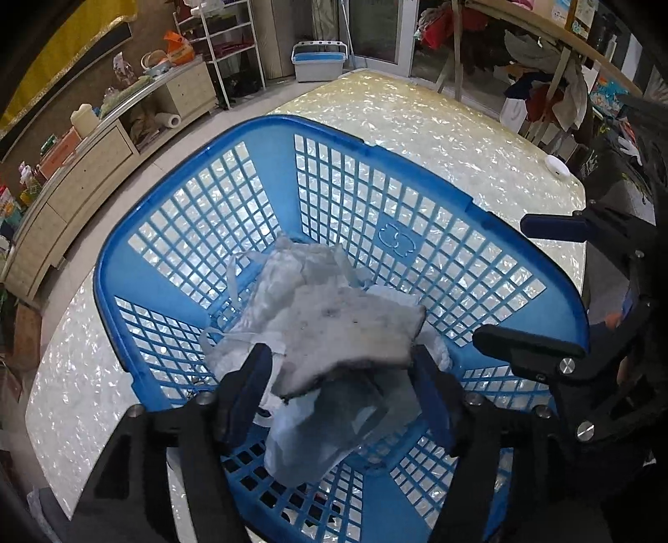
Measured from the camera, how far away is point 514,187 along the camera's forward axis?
300 millimetres

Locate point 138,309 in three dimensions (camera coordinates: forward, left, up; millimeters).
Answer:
(126, 127, -19)

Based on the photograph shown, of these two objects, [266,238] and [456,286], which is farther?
[266,238]

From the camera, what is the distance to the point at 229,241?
0.204 m

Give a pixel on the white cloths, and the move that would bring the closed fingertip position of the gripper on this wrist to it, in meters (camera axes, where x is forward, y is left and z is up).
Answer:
(292, 276), offset (0.085, 0.038, 0.037)

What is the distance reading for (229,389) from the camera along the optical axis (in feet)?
0.256

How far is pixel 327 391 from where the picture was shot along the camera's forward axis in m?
0.121

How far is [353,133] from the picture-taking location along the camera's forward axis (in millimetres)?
345

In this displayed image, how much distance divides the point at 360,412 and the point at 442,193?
12.3 centimetres

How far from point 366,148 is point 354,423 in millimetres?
153

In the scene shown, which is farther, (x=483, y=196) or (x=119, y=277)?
(x=483, y=196)

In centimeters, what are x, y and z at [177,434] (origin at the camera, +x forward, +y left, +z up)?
(5.8, 5.0, -4.9)

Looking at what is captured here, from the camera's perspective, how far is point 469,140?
0.345m

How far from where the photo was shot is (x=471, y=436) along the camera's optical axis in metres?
0.056

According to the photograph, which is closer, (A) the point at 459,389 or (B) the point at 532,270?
(A) the point at 459,389

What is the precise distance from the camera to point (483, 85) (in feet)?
4.577

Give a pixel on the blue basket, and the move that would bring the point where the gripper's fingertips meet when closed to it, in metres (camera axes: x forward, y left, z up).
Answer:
(234,138), offset (0.021, 0.073, 0.135)

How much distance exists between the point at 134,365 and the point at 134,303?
5.9 cm

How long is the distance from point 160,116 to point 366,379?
1.745 metres
